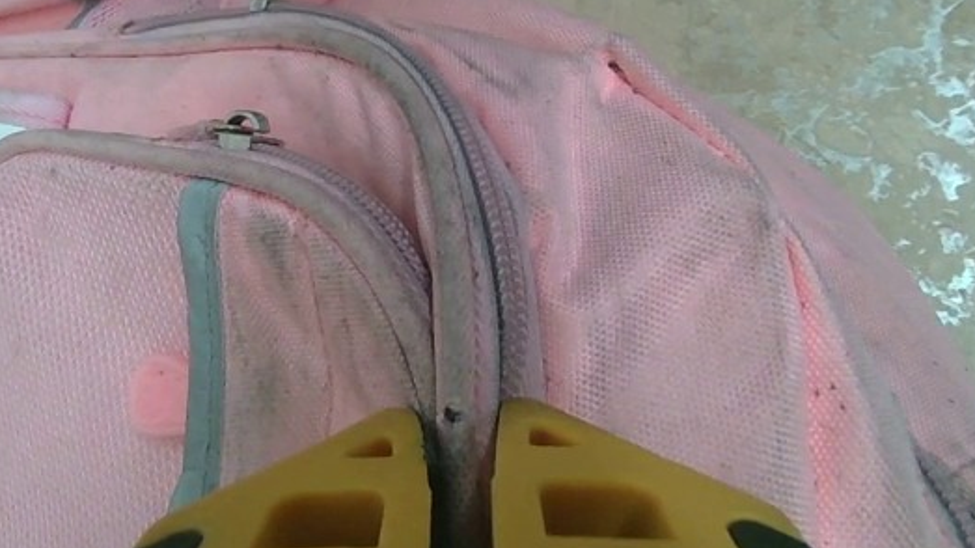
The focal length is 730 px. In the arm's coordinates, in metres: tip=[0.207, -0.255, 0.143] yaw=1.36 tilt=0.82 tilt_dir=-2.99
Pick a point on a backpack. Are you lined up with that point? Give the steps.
Backpack: pixel (179, 237)
Spot straight below the gripper: (630, 422)
Error right in the picture ≈ -0.060 m
Error up in the picture ≈ 0.034 m
Picture right, in the arm's axes = (cos(yaw), sin(yaw)) = (cos(1.36), sin(1.36)) = (0.209, 0.978)
Picture up, in the arm's axes = (-sin(yaw), cos(yaw)) = (-0.978, 0.209)
Move = error right × picture right + error up × picture up = -0.060 × (0.209, 0.978) + 0.034 × (-0.978, 0.209) = (-0.046, -0.052) m
Target = tip + move = (0.207, -0.255) + (-0.046, -0.052) = (0.161, -0.307) m
Distance to move = √((-0.046)² + (-0.052)²) = 0.069 m
Lined up (within 0.02 m)? 0.069 ≥ 0.02, so no
